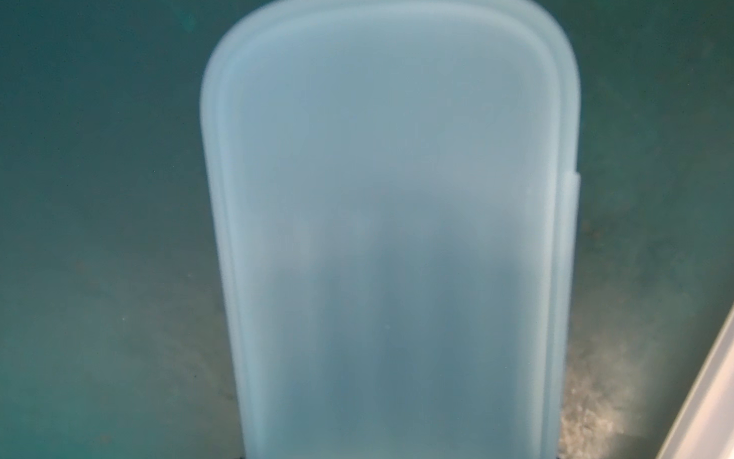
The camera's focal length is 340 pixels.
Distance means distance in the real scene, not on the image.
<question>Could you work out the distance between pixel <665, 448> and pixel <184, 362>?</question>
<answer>Going straight from pixel <665, 448> to pixel <184, 362> covers 135 mm.</answer>
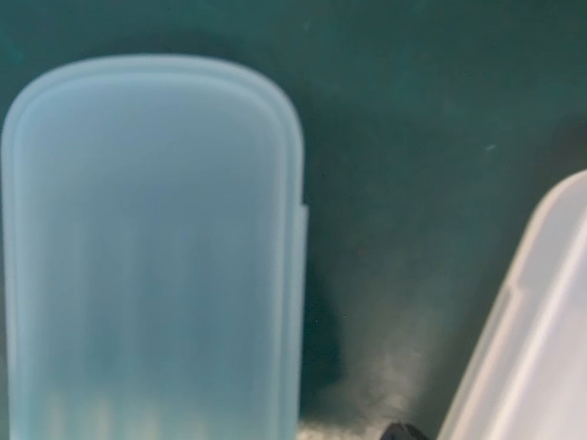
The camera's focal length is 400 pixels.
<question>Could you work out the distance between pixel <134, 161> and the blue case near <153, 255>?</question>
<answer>Going straight from pixel <134, 161> to the blue case near <153, 255> covers 24 mm.</answer>
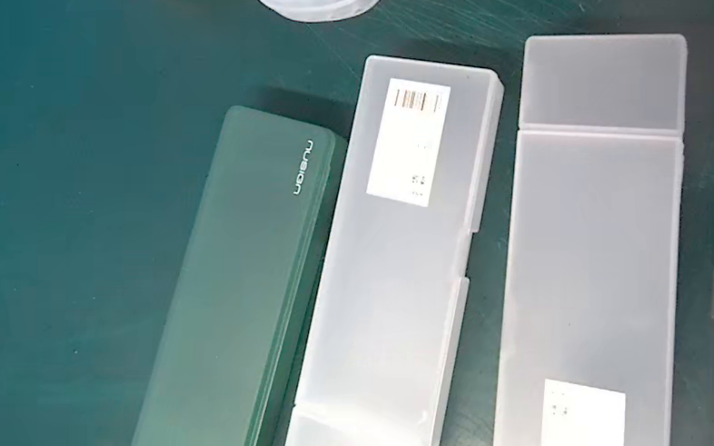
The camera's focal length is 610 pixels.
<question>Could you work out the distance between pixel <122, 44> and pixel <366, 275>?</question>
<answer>Going straight from pixel <122, 44> to pixel <366, 275> covers 244 mm.</answer>
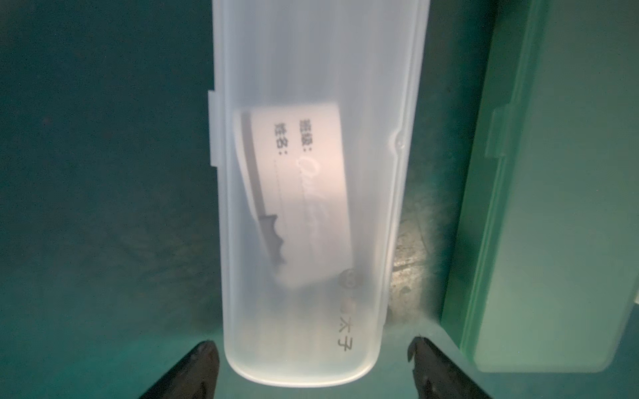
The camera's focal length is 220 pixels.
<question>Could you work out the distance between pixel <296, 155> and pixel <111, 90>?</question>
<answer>Going straight from pixel <296, 155> to pixel <111, 90> covers 82 mm.</answer>
